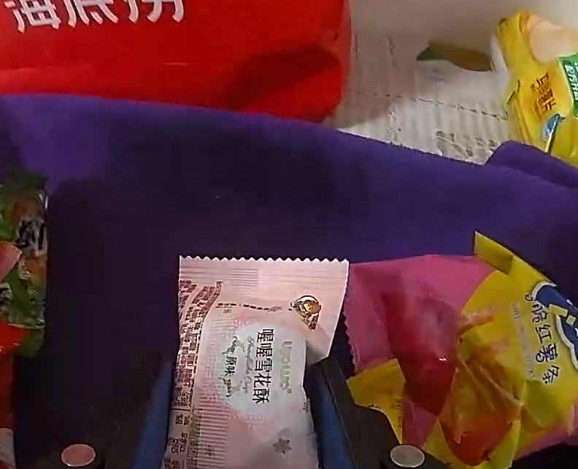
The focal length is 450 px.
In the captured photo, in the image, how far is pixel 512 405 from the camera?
0.359 ft

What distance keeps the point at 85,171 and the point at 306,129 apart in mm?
113

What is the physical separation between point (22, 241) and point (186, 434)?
0.114m

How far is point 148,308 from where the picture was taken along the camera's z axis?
18.1 cm

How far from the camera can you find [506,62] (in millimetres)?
234

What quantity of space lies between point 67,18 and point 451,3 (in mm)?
239

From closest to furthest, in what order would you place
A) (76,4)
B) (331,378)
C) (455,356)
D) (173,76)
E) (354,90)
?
(331,378) → (455,356) → (76,4) → (173,76) → (354,90)

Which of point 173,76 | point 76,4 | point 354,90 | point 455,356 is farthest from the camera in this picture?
point 354,90

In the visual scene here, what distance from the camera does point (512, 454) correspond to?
0.364 ft

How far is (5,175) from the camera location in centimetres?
20.7

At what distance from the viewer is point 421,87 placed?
0.261 meters

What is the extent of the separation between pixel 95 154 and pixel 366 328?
0.154 metres

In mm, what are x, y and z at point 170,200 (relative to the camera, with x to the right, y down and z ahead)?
(-55, -16, 204)

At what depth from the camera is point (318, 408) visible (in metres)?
0.100

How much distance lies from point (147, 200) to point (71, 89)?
0.079m

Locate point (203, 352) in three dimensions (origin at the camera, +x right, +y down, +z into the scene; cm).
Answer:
(-2.1, 3.0, 11.1)

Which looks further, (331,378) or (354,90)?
(354,90)

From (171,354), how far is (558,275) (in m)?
0.154

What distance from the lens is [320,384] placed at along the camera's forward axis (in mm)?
101

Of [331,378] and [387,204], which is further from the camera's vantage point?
[387,204]

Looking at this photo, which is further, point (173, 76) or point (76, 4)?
point (173, 76)

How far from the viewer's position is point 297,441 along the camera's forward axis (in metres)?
0.097

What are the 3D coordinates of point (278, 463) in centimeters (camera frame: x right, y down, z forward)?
(-0.2, 5.3, 9.6)
